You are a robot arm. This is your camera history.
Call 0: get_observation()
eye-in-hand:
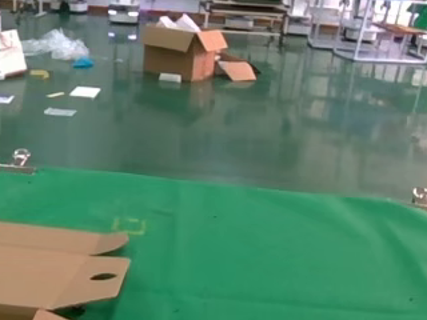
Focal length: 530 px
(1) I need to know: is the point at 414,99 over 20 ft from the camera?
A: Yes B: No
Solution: B
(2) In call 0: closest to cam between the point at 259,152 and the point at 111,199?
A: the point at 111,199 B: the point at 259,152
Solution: A
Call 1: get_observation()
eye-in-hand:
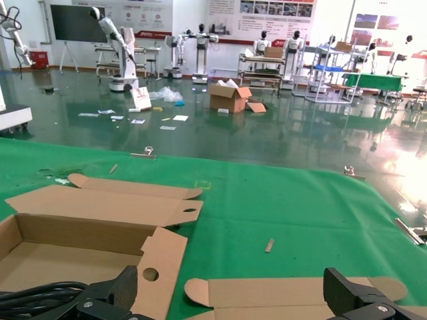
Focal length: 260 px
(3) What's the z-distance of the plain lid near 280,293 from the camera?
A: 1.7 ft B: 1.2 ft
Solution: B
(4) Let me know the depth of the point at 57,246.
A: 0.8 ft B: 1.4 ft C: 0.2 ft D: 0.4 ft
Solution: B
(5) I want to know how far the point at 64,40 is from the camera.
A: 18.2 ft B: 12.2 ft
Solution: A
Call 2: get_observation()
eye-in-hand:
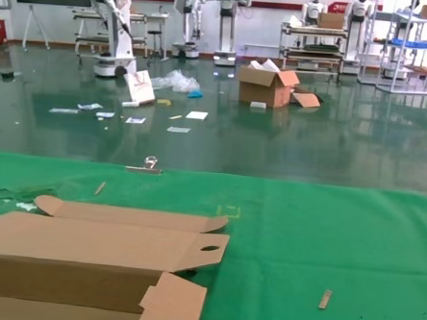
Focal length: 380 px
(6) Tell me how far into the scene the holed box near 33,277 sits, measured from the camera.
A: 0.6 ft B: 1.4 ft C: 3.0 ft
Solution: B
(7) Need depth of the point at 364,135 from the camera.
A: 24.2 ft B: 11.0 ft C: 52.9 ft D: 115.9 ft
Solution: B
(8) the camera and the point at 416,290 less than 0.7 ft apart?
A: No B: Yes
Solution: A
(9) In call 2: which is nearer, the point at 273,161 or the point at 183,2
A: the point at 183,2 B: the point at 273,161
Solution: B
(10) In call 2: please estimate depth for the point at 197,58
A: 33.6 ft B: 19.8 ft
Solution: B
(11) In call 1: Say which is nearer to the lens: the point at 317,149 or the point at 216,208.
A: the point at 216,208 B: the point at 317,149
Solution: A
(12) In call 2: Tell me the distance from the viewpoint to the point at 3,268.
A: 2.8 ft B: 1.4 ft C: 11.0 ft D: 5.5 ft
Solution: B
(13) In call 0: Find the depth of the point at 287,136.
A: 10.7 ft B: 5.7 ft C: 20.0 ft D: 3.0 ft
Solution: A
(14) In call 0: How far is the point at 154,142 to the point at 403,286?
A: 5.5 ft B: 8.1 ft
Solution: B
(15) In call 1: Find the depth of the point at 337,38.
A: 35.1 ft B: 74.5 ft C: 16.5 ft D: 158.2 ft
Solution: C
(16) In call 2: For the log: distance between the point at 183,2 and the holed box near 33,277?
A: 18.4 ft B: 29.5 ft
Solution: A
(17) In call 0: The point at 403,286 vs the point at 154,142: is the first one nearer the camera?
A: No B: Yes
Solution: B
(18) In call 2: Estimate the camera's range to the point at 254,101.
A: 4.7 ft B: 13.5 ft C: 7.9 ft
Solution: B
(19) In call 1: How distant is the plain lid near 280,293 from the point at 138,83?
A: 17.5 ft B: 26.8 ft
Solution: A
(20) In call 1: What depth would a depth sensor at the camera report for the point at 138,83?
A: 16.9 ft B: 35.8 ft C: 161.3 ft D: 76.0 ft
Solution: A
